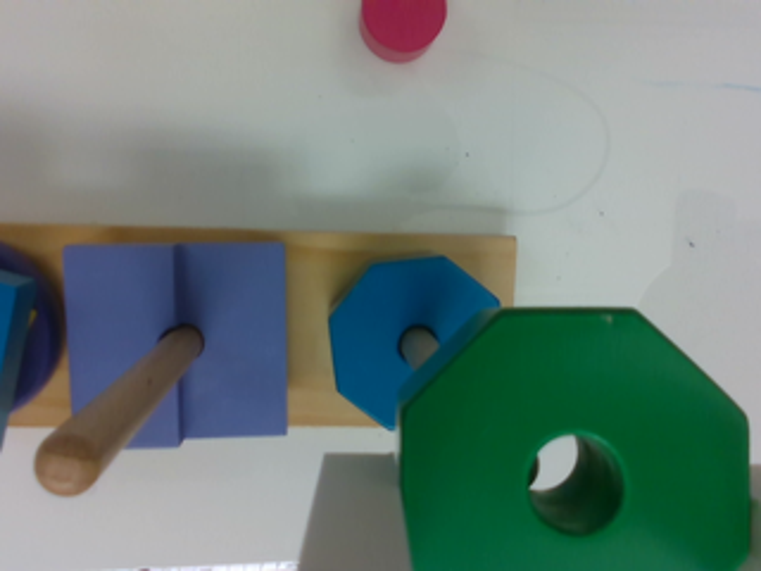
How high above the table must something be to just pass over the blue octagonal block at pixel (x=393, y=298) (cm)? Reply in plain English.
The top of the blue octagonal block at pixel (x=393, y=298) is 5.0 centimetres above the table.
